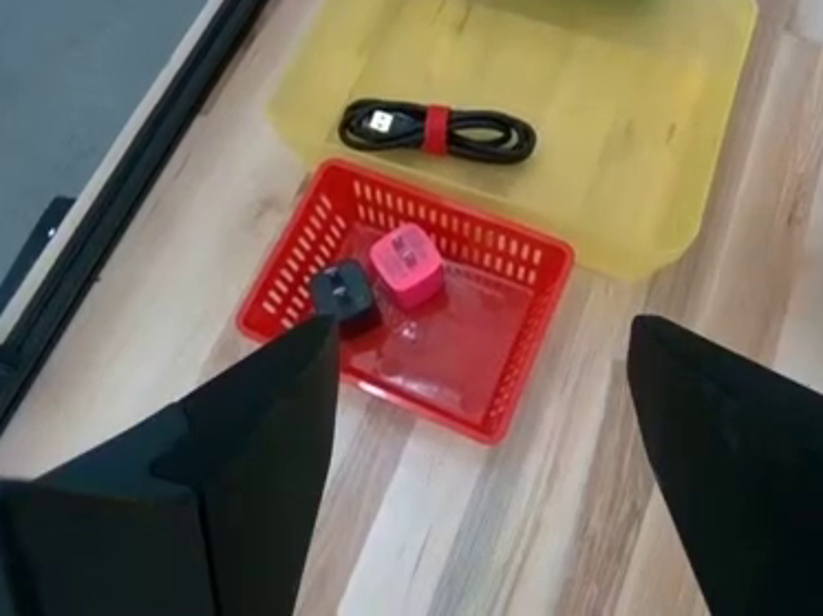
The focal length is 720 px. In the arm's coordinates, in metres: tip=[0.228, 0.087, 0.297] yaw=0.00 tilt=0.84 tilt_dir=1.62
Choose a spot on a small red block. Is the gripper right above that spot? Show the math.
Small red block: pixel (409, 270)
Spot straight below the gripper: (483, 531)
Gap right in the picture ≈ -0.036 m
Gap up in the picture ≈ 0.131 m
Picture right, in the arm's axes = (cos(yaw), sin(yaw)) = (cos(0.00), sin(0.00)) = (1.000, 0.000)
Picture up, in the arm's axes = (-sin(yaw), cos(yaw)) = (0.000, 1.000)
Move = gap right · picture right + gap up · picture up = -0.036 · (1.000, 0.000) + 0.131 · (0.000, 1.000) = (-0.036, 0.131) m
New position = tip + move = (0.228, 0.087) + (-0.036, 0.131) = (0.192, 0.218) m
Distance to move = √((-0.036)² + 0.131²) = 0.136 m
Lined up (within 0.02 m)? 0.136 ≥ 0.02, so no
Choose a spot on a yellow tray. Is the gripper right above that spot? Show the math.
Yellow tray: pixel (640, 43)
Spot straight below the gripper: (483, 531)
Gap right in the picture ≈ 0.122 m
Gap up in the picture ≈ 0.310 m
Picture right, in the arm's axes = (cos(yaw), sin(yaw)) = (cos(0.00), sin(0.00)) = (1.000, 0.000)
Picture up, in the arm's axes = (-sin(yaw), cos(yaw)) = (0.000, 1.000)
Move = gap right · picture right + gap up · picture up = 0.122 · (1.000, 0.000) + 0.310 · (0.000, 1.000) = (0.122, 0.310) m
New position = tip + move = (0.228, 0.087) + (0.122, 0.310) = (0.350, 0.397) m
Distance to move = √(0.122² + 0.310²) = 0.333 m
Lined up (within 0.02 m)? 0.333 ≥ 0.02, so no
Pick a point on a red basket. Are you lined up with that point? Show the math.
Red basket: pixel (453, 219)
Spot straight below the gripper: (483, 531)
Gap right in the picture ≈ -0.011 m
Gap up in the picture ≈ 0.158 m
Picture right, in the arm's axes = (cos(yaw), sin(yaw)) = (cos(0.00), sin(0.00)) = (1.000, 0.000)
Picture up, in the arm's axes = (-sin(yaw), cos(yaw)) = (0.000, 1.000)
Move = gap right · picture right + gap up · picture up = -0.011 · (1.000, 0.000) + 0.158 · (0.000, 1.000) = (-0.011, 0.158) m
New position = tip + move = (0.228, 0.087) + (-0.011, 0.158) = (0.217, 0.245) m
Distance to move = √((-0.011)² + 0.158²) = 0.158 m
Lined up (within 0.02 m)? 0.158 ≥ 0.02, so no
